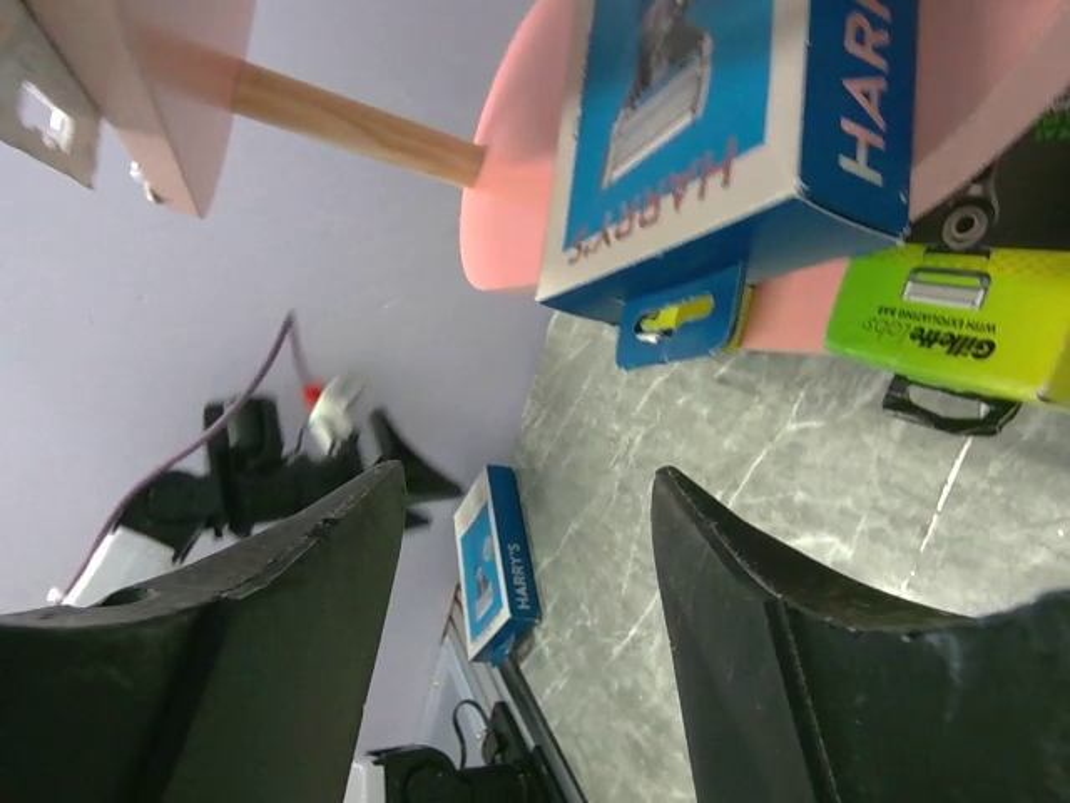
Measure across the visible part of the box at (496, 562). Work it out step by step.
True size ≈ 20.3 cm
Opposite edges: (486, 467), (506, 652)
Size in the image = sqrt((506 - 486)^2 + (652 - 467)^2) = 186 px
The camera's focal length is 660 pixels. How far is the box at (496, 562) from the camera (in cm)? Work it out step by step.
Distance from the camera = focal length * true size / size in the image = 660 * 20.3 / 186 = 72.0 cm
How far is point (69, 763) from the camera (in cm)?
5.2
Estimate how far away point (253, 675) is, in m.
0.08
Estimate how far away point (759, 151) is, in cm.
13.8
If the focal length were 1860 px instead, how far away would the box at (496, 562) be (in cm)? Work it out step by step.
Distance from the camera = focal length * true size / size in the image = 1860 * 20.3 / 186 = 203.0 cm
